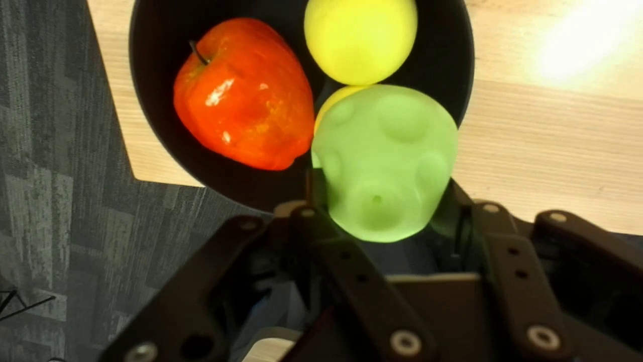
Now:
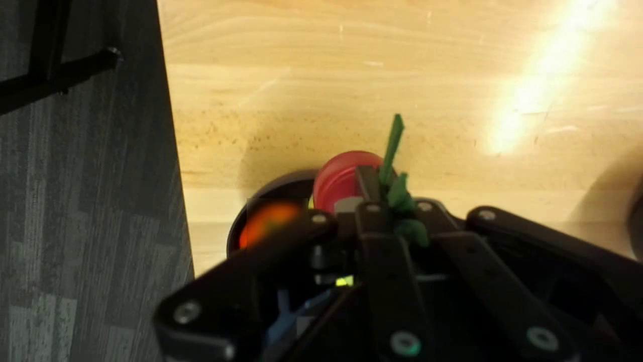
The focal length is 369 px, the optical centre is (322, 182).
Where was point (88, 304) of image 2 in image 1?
[84, 183]
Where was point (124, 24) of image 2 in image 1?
out of view
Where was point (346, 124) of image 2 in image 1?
out of view
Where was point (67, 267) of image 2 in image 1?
[59, 141]
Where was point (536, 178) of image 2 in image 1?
out of view
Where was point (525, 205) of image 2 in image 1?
out of view
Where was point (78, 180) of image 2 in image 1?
[61, 39]
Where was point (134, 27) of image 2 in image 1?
out of view
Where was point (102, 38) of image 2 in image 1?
out of view
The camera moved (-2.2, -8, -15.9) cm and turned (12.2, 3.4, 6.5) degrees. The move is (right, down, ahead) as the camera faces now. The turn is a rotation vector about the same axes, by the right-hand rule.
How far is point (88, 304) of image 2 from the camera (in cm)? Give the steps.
In image 1: (84, 183)
Lens distortion: small
With the camera's turn undone = (84, 183) rotated by (-12.2, -3.4, -6.5) degrees = (50, 295)
Shift in x = 50 - 88 = -38 px
Pixels from centre = 50 - 322 = -272 px
Depth = (focal length × move right - pixels from centre × move ahead) / shift = (369 × (-2.2) - (-272) × (-15.9)) / (-38) = (-811.8 - 4324.8) / (-38) = -5136.6 / (-38) = 135.2 cm
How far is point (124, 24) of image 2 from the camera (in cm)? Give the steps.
In image 1: out of view, so can't triangulate
Estimated depth ≈ 100.7 cm
